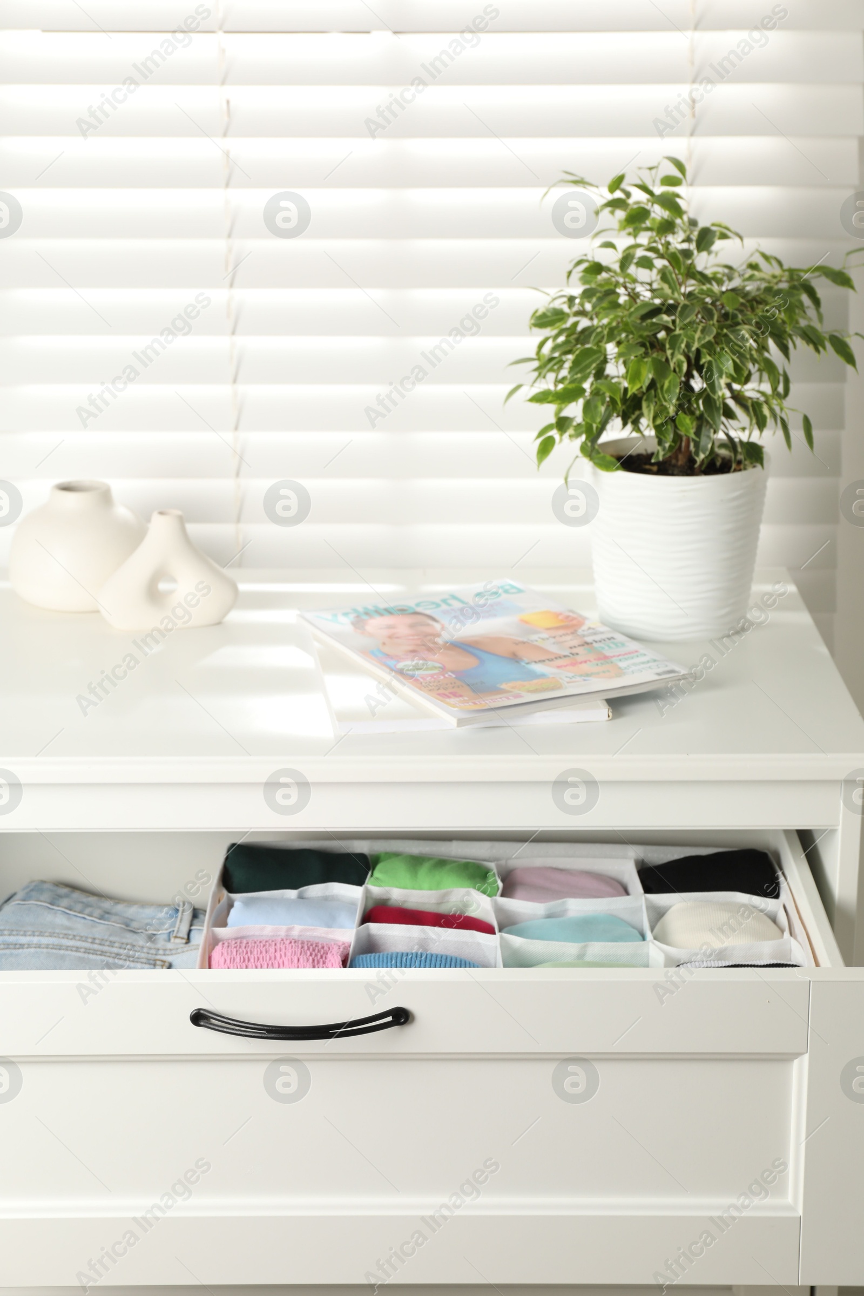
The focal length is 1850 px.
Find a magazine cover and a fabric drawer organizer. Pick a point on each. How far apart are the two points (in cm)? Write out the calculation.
Magazine cover: pixel (490, 651), depth ≈ 116.7 cm
Fabric drawer organizer: pixel (509, 915), depth ≈ 114.6 cm
Offset across the image ≈ 16.4 cm
Depth offset = 116.7 - 114.6 = 2.1 cm
Straight-line distance = sqrt(offset across the image^2 + depth offset^2) = sqrt(16.4^2 + 2.1^2) = 16.5 cm
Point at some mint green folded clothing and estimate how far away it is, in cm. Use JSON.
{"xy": [575, 930], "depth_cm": 111.6}
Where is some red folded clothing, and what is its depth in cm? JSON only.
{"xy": [426, 919], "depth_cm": 113.3}
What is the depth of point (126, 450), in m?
1.39
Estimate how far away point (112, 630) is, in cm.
125.5
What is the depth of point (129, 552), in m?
1.28
